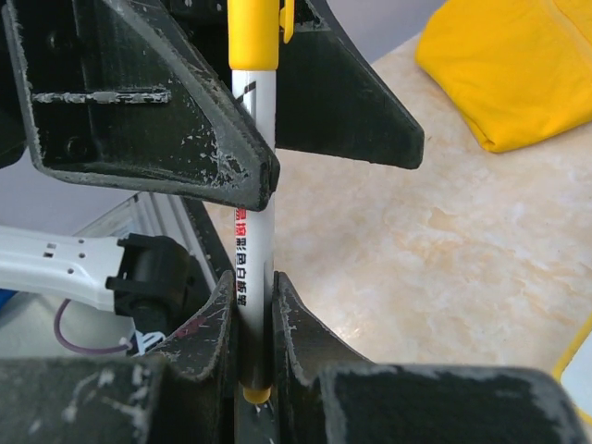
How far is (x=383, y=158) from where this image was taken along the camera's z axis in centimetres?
15.9

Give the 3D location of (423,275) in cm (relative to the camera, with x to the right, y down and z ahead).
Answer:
(13.7, 5.7, 44.0)

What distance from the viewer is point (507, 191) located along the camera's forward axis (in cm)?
46.4

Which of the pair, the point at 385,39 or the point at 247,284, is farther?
the point at 385,39

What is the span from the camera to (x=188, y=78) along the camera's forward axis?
8.8 centimetres

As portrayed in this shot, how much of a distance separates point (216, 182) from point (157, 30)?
1.47 inches

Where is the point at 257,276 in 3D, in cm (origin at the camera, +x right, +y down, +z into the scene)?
(-1.0, 1.5, 10.7)

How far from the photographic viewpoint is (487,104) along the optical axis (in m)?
0.51

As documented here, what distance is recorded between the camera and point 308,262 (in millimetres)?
499

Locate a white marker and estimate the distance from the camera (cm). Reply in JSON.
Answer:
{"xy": [254, 222], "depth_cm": 10.3}

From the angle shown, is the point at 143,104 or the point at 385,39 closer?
the point at 143,104

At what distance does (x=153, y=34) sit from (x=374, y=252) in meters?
0.41

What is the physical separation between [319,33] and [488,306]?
0.34m

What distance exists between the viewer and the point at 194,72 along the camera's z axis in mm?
88

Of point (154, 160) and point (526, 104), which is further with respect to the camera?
point (526, 104)

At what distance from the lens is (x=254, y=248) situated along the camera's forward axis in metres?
0.10

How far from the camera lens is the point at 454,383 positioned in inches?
1.29

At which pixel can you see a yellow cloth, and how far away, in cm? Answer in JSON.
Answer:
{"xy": [545, 65], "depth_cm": 49.4}

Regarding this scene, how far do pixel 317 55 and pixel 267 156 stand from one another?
3.21 inches
